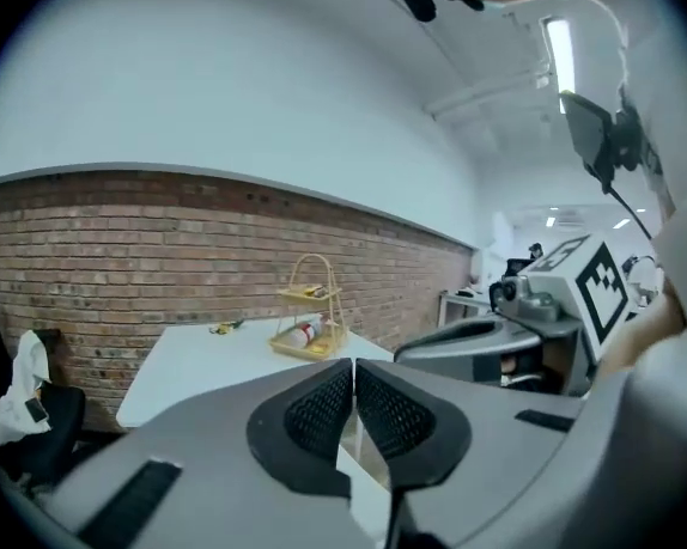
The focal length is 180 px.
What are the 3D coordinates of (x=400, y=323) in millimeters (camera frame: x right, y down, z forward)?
(510, 445, 1556)

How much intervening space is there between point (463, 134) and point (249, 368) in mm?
3322

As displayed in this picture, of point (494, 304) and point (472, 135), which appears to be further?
point (472, 135)

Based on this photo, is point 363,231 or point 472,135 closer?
point 363,231

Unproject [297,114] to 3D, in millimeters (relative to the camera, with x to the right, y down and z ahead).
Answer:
(-247, -832, 742)

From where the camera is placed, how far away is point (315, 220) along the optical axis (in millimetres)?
1015

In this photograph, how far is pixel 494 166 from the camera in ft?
6.824

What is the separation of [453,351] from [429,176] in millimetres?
1795

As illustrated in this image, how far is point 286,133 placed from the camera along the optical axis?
0.734 meters

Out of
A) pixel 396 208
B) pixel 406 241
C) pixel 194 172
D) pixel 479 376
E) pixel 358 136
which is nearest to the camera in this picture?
pixel 479 376

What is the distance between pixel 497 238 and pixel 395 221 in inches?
91.32

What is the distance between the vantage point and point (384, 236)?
1.349 meters

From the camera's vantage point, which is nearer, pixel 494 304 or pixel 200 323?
pixel 200 323

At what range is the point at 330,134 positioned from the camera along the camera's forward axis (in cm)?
86.7

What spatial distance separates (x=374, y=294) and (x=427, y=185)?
43.29 inches

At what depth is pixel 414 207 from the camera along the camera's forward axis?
4.388 feet

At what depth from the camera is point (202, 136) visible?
0.533 metres

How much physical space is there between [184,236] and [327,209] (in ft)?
2.494

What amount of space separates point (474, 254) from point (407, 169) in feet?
6.921

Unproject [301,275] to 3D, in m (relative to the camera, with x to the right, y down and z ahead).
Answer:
(-0.238, 0.007, 0.998)

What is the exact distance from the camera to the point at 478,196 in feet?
7.531

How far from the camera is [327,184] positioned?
89.3cm

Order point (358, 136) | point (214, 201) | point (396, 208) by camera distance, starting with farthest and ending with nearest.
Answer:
point (396, 208) → point (358, 136) → point (214, 201)
